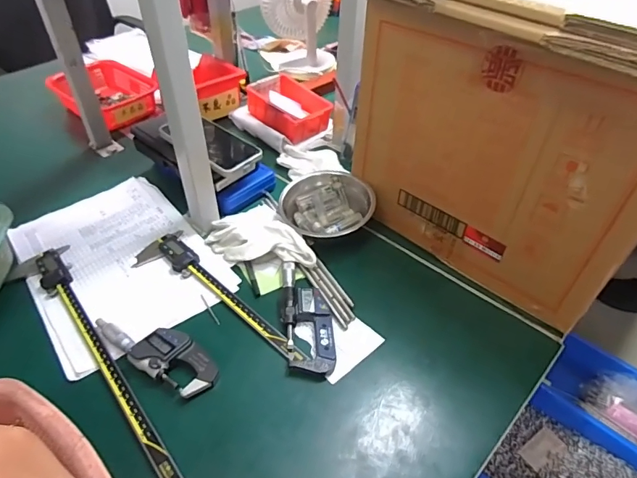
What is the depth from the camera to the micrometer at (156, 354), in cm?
47.1
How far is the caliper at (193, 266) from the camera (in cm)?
52.6
